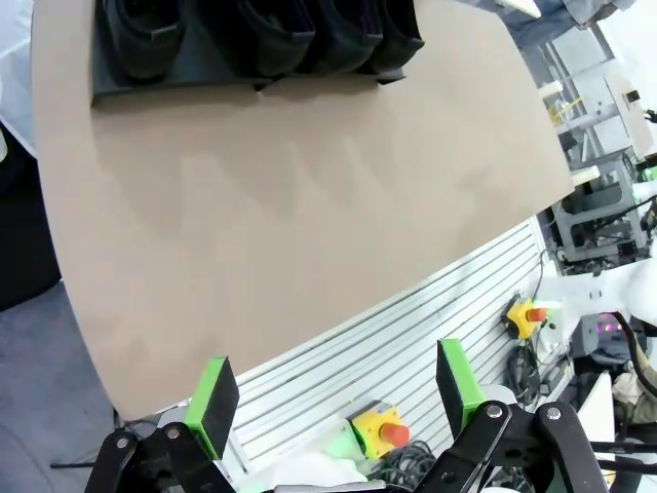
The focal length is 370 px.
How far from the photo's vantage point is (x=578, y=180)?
125.3 cm

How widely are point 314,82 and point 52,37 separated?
1.295 feet

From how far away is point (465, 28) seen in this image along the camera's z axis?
2.559ft

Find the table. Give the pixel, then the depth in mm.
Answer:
(308, 225), 483 mm

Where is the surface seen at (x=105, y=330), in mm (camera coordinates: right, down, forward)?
(-241, 83, 341)

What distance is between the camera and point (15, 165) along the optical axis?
0.662 meters

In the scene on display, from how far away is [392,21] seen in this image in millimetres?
427

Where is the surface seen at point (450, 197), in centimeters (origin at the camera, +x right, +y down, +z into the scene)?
(21.0, -9.7, 63.0)

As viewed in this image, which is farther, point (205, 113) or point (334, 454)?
point (334, 454)

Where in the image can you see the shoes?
(252,31)

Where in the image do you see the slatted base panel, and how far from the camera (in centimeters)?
[411, 339], 71.3 centimeters

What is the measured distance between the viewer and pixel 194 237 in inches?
16.03

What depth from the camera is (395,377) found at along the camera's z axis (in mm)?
681

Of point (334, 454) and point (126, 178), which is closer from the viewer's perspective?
point (126, 178)

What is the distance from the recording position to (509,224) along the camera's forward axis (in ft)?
2.345

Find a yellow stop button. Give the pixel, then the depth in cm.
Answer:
(383, 426), 57.7 cm

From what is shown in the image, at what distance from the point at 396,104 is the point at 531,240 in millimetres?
648

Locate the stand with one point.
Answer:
(176, 81)

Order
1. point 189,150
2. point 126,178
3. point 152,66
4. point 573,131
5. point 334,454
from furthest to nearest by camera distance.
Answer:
point 573,131
point 334,454
point 189,150
point 126,178
point 152,66

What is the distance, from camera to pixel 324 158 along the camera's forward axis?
510 mm

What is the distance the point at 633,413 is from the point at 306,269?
106.94 inches

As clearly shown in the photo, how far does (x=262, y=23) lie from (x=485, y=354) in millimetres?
814
